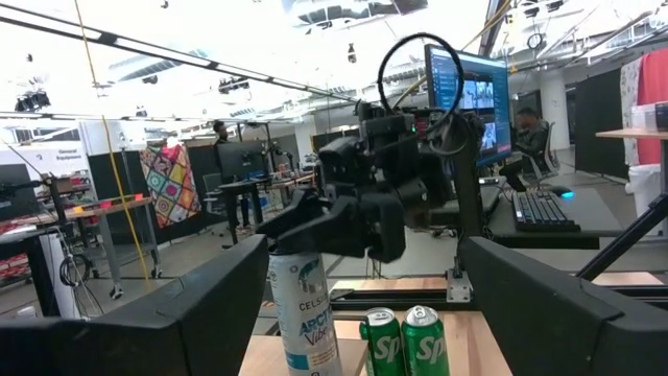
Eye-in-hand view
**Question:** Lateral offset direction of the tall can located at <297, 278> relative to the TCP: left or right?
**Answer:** left

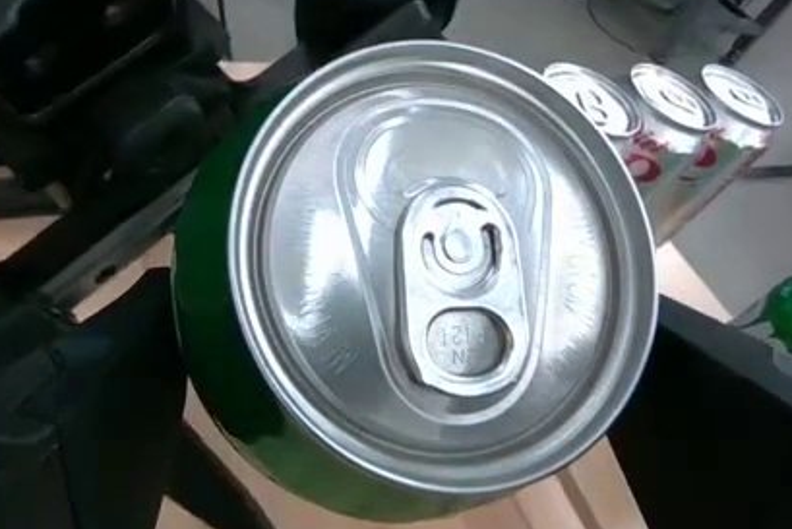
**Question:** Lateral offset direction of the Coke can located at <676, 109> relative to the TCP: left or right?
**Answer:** right

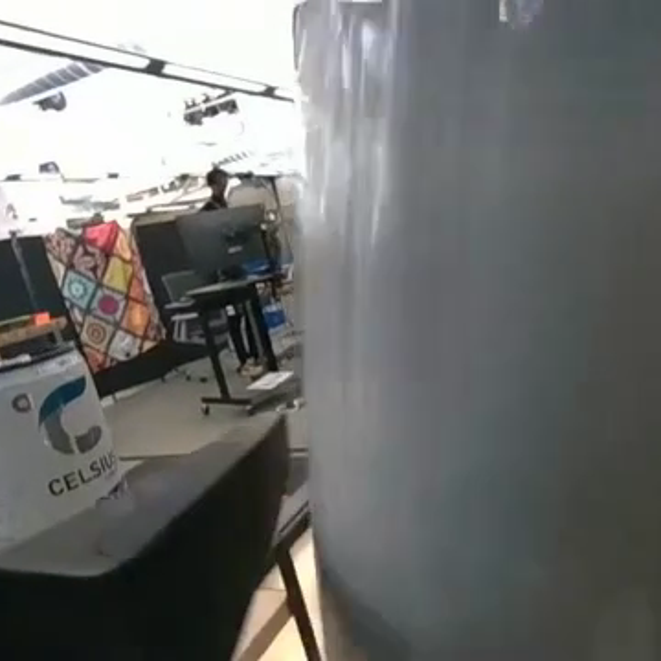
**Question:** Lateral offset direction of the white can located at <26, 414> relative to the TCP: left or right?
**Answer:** left

